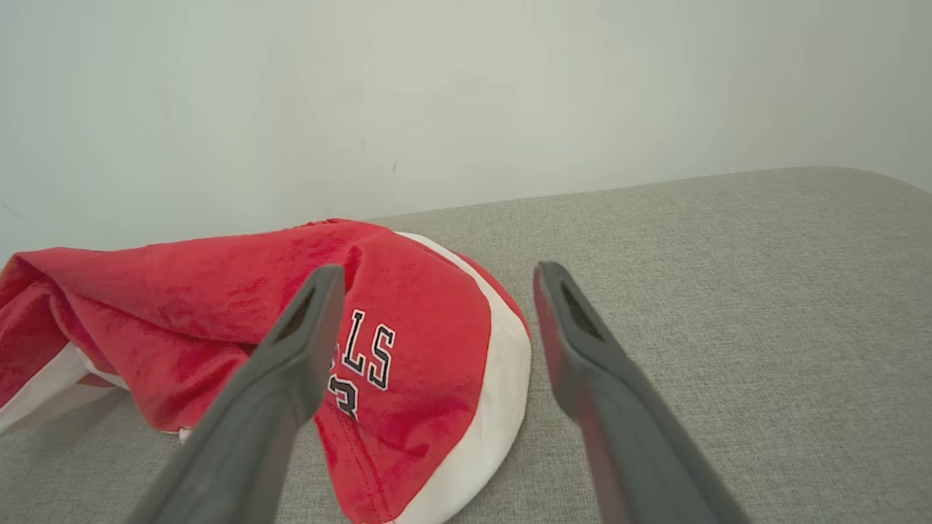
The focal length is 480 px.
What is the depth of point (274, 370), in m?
0.079
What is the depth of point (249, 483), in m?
0.064
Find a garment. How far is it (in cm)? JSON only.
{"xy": [146, 319], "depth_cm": 22.3}
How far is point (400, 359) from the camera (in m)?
0.202
